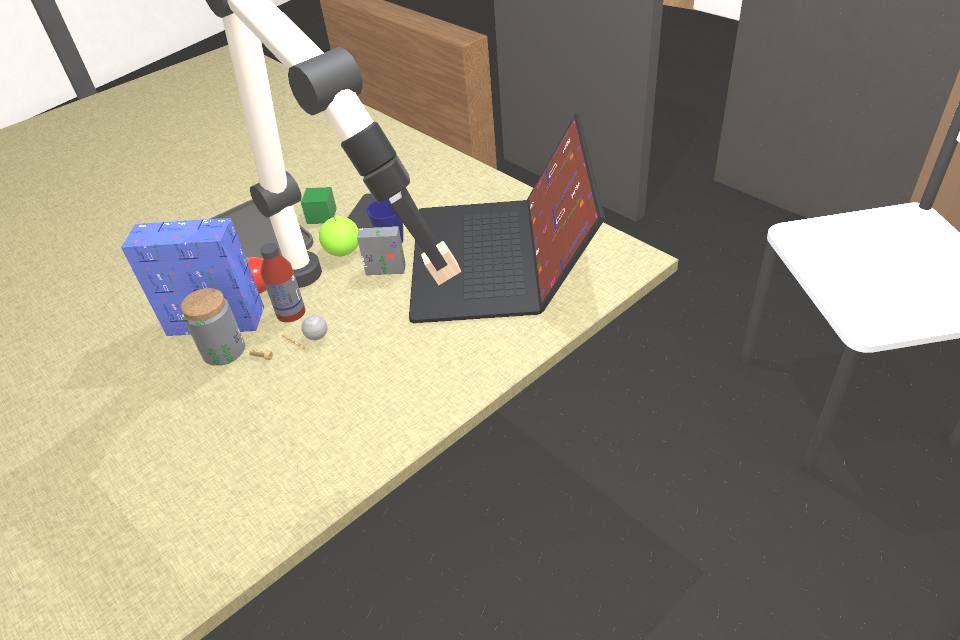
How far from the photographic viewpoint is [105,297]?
142.6cm

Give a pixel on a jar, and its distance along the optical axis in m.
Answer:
[212,326], 1.195 m

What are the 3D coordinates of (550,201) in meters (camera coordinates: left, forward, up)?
(-0.135, 1.393, 0.226)

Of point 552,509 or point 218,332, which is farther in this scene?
point 552,509

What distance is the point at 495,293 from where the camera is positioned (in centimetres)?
132.2

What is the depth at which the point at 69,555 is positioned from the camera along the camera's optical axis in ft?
3.30

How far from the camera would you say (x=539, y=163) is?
284.7cm

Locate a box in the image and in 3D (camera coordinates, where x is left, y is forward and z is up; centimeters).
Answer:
(381, 250), at (18.5, 136.8, 13.0)

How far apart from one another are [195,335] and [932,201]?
1.70 metres

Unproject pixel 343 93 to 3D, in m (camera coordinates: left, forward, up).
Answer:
(0.164, 0.879, 0.273)

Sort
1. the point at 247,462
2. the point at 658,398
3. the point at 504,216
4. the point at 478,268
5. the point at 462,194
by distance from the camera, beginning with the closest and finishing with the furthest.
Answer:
the point at 247,462
the point at 478,268
the point at 504,216
the point at 462,194
the point at 658,398

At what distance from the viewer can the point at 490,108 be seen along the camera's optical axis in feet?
7.83

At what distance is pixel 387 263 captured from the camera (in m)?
1.39

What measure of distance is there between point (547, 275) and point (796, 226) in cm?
82.7

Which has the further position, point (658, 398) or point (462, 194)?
point (658, 398)

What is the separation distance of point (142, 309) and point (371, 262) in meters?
0.45

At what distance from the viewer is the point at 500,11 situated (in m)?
2.58

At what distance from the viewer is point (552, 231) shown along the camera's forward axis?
1335mm

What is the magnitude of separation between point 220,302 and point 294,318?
15.9 cm
